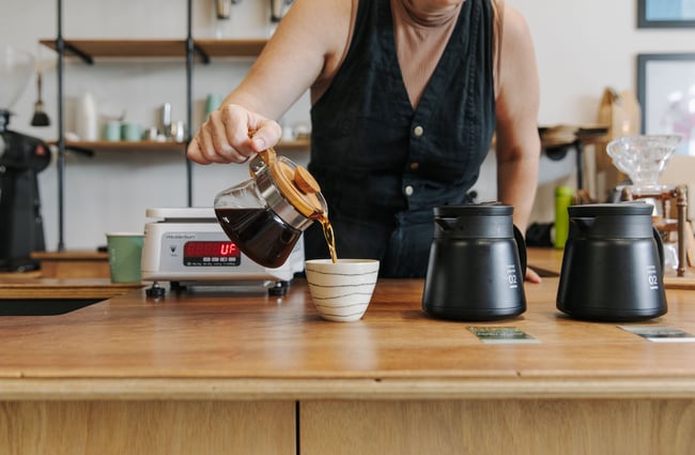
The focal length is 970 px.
How wide must the gripper open to fit around the glass carafe at (271, 209)? No need to be exact. approx. 0.1 m
Depth to the carafe lid at (612, 209), please. No need to be exact. approx. 1.3 m
From where this photo was taken, how far away is the digital scale? No need to be exact. approx. 1.7 m
For a 0.4 m opening, is the black carafe at (475, 264) narrow enough? yep
